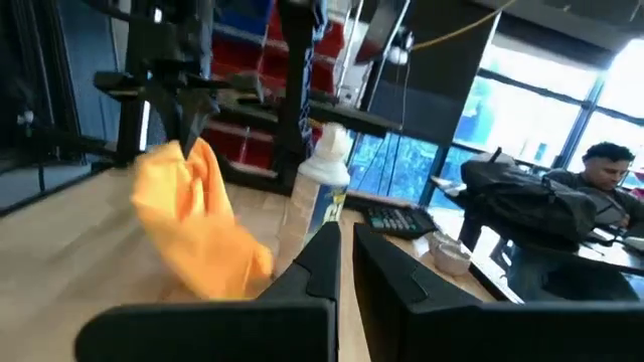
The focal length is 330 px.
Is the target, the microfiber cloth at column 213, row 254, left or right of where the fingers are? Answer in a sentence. With the gripper as reference, the microfiber cloth at column 213, row 254 sits to the left.
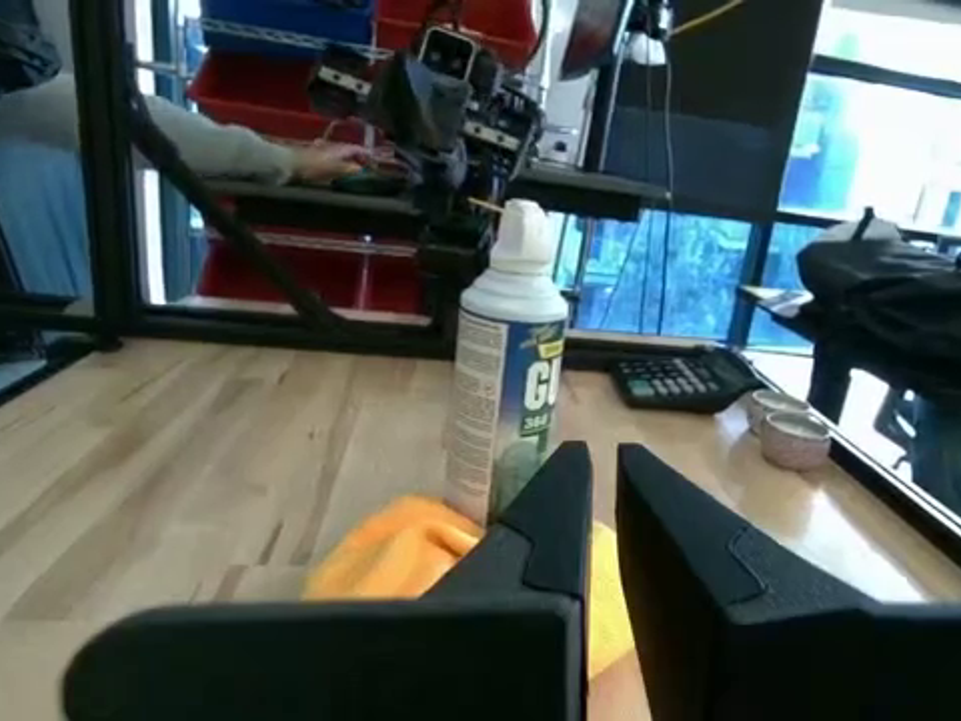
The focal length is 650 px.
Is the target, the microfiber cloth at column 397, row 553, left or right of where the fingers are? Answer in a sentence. With the gripper as reference, the microfiber cloth at column 397, row 553 sits to the left.
